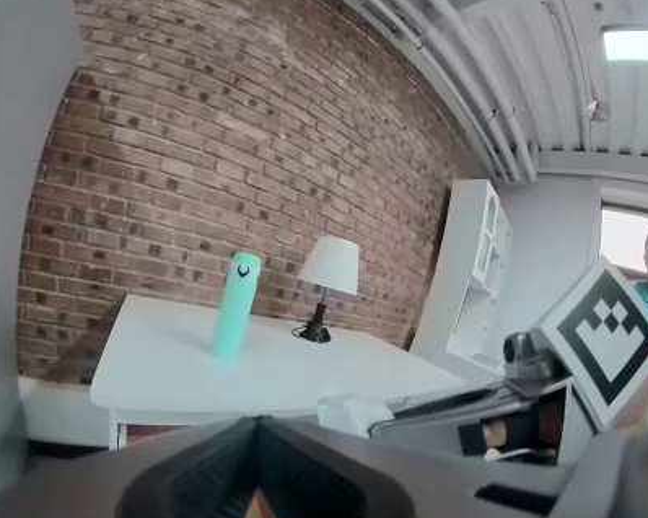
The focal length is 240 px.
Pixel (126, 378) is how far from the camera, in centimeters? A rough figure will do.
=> 24 centimeters
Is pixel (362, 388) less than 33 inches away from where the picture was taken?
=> yes
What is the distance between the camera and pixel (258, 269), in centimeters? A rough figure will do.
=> 47 centimeters
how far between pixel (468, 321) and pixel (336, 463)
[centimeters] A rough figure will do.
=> 245 centimeters
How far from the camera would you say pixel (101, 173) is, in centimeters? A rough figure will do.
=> 55 centimeters
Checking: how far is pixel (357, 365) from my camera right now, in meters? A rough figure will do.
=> 0.70 meters
